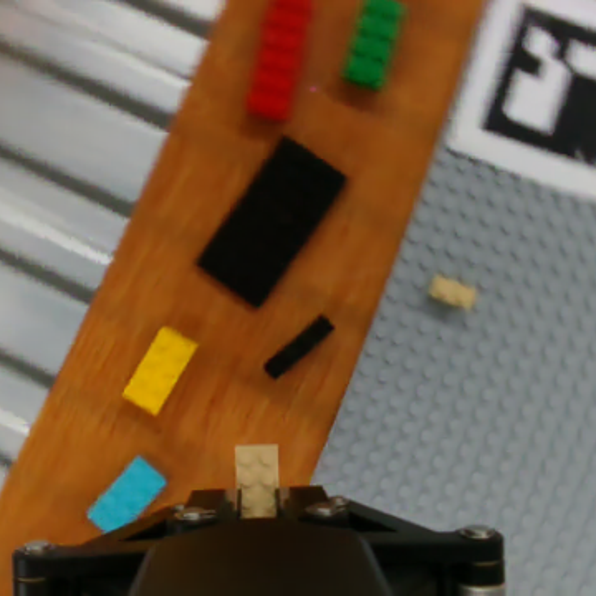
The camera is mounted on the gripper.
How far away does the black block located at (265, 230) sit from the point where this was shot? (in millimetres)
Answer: About 298 mm from the camera.
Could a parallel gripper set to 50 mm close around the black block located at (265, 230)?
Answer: yes
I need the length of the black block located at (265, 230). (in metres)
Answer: Approximately 0.062 m.
